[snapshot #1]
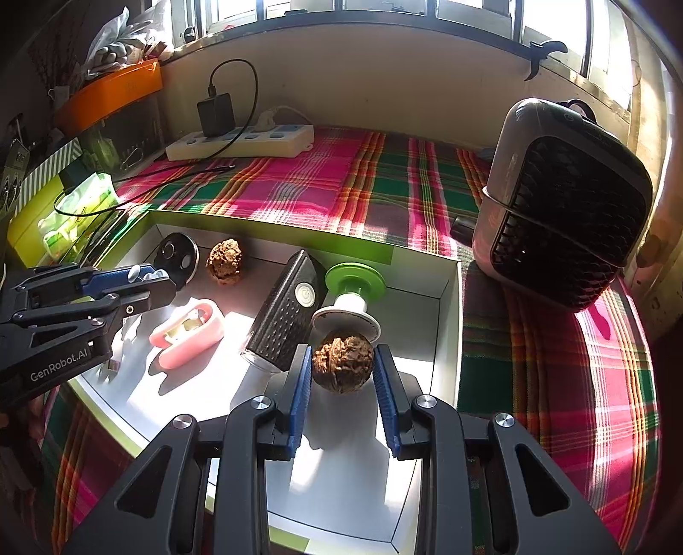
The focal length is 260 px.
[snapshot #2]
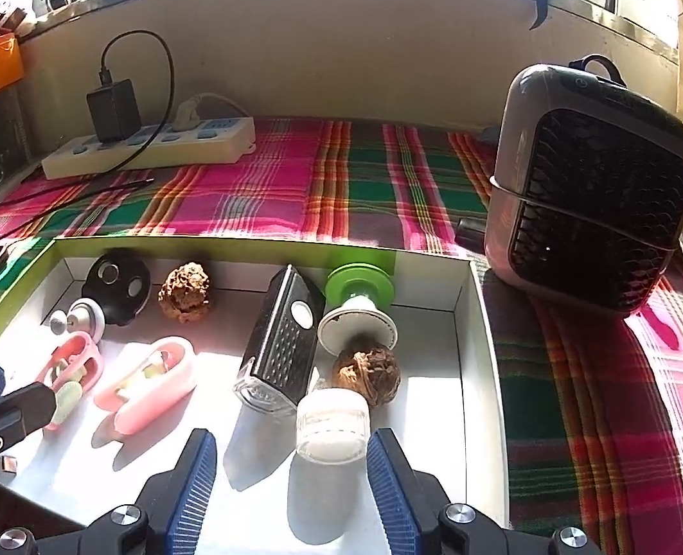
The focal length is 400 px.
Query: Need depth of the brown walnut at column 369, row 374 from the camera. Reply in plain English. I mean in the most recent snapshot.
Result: About 146 mm from the camera.
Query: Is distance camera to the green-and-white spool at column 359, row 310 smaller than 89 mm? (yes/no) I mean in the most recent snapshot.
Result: No.
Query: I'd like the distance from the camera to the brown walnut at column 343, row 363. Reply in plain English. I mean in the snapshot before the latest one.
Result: Its depth is about 108 mm.
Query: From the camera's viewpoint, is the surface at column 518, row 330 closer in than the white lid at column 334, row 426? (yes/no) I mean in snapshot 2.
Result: No.
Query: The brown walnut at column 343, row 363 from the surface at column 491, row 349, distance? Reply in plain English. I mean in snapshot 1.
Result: I'd say 96 mm.
